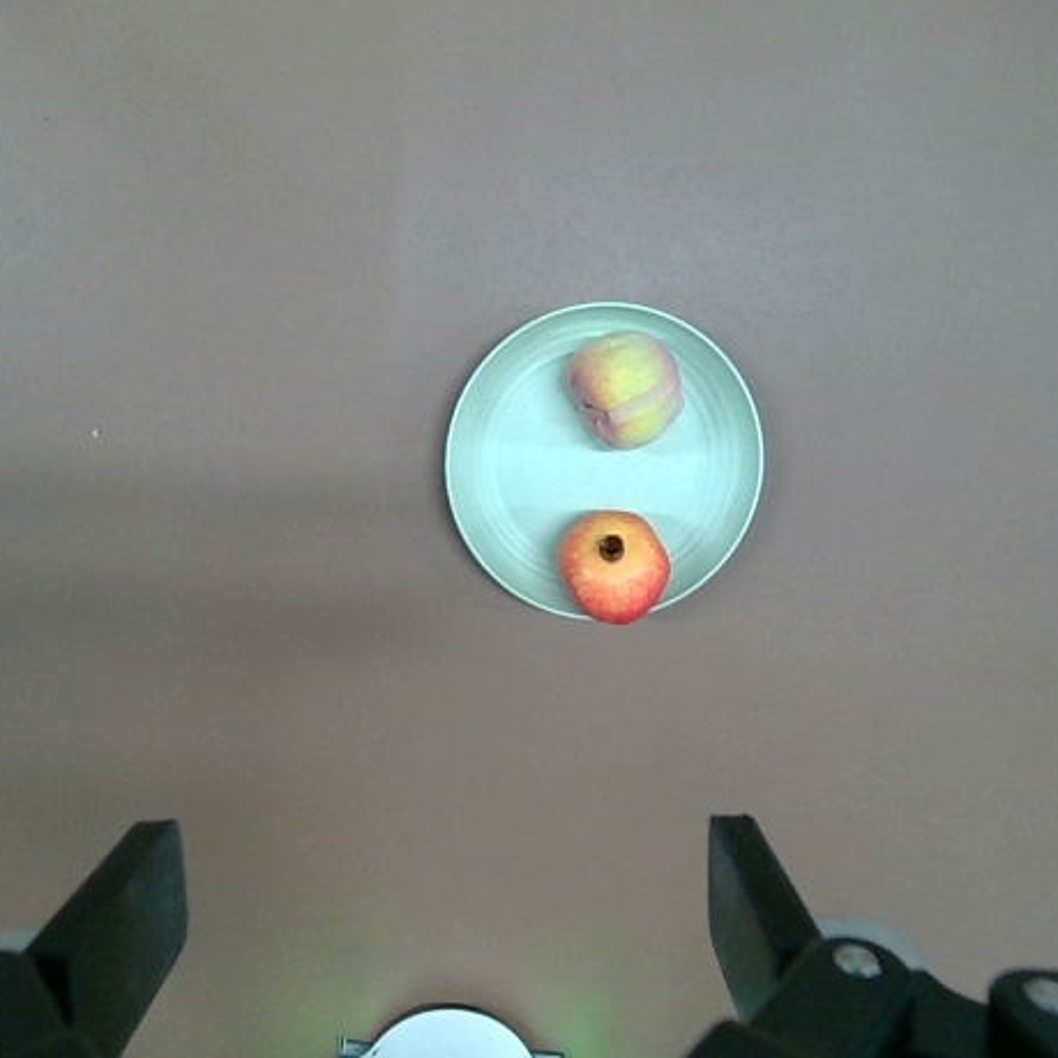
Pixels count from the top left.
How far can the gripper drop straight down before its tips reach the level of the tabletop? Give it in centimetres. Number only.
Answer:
49.6
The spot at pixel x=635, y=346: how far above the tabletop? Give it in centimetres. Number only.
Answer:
5.8
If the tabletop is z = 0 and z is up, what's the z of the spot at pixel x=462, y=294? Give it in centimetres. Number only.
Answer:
0.0
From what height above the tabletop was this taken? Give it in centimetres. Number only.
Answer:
64.7
